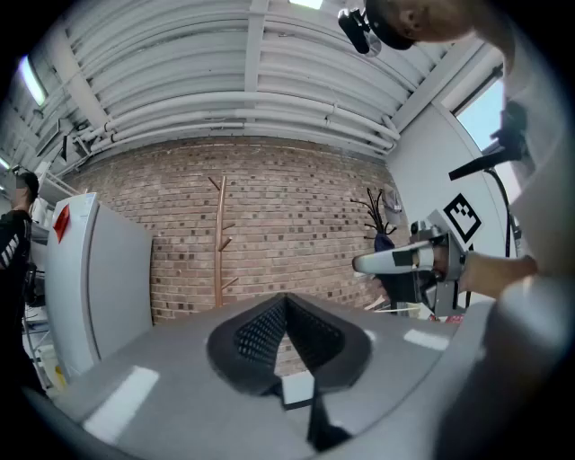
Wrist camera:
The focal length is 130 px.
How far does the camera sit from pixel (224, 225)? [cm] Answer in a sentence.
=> From the lens, pixel (224, 225) is about 92.9 centimetres away.
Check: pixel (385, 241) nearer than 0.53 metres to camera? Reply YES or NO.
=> NO.
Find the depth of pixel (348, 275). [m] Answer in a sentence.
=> Looking through the camera, pixel (348, 275) is about 1.027 metres away.
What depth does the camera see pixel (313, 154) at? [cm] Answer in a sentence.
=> The estimated depth of pixel (313, 154) from the camera is 130.7 centimetres.
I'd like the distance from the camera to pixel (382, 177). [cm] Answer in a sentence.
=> Pixel (382, 177) has a depth from the camera of 149.9 centimetres.
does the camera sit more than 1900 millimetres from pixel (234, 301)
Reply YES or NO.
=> NO.
